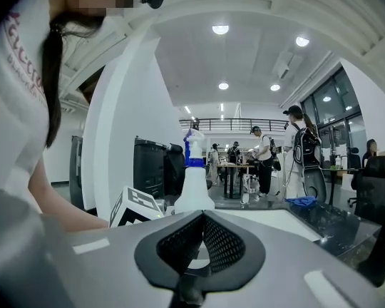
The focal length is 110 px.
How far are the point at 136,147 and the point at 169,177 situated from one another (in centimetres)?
69.1

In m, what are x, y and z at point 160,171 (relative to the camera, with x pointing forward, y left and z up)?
(1.407, 0.423, -0.227)

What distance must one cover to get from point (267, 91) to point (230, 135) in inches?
127.20

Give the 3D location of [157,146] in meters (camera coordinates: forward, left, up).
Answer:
(1.338, 0.442, 0.096)

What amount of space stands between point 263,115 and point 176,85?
497.7cm

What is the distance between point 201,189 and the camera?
0.189 meters

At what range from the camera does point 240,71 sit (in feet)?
13.463

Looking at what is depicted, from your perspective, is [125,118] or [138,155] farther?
[138,155]

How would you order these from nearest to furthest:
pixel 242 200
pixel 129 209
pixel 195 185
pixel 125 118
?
1. pixel 129 209
2. pixel 195 185
3. pixel 242 200
4. pixel 125 118

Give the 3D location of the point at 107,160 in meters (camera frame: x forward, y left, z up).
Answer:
(0.604, 0.541, -0.030)

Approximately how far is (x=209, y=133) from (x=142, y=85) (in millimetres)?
4987

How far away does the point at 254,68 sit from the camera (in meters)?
3.748

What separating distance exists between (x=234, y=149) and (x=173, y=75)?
4.589 m

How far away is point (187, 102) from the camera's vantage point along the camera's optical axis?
6130 mm

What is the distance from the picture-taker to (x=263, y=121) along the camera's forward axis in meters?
5.041

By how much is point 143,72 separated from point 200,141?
1.093 m

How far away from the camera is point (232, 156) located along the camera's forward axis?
3205 millimetres

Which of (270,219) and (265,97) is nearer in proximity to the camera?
(270,219)

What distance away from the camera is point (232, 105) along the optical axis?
569.7cm

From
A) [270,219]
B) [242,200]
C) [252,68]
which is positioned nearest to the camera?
[270,219]

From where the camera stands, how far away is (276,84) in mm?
3726

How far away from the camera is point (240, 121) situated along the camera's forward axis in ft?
18.055

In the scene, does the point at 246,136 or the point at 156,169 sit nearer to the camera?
the point at 156,169
